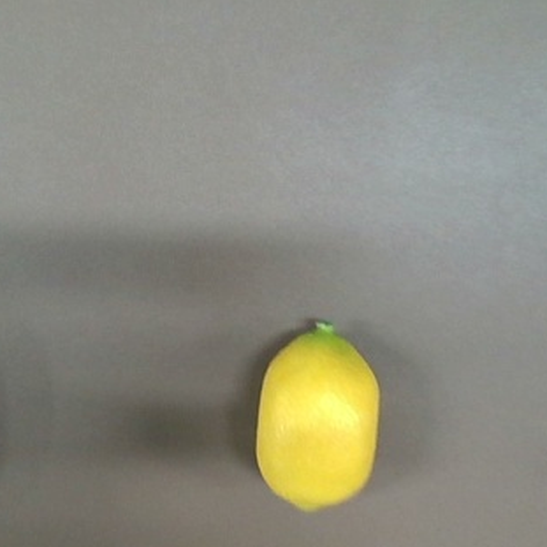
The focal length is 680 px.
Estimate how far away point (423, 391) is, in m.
0.362
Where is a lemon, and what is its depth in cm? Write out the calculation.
Position in the image: (319, 401)
Opposite edges: (313, 509), (323, 321)
Apparent size = sqrt((323 - 313)**2 + (509 - 321)**2) = 188 px
Real size ~ 9.2 cm
Distance from the camera = focal length * real size / apparent size = 680 * 9.2 / 188 = 33.3 cm
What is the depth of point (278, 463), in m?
0.317
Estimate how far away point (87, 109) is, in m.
0.341
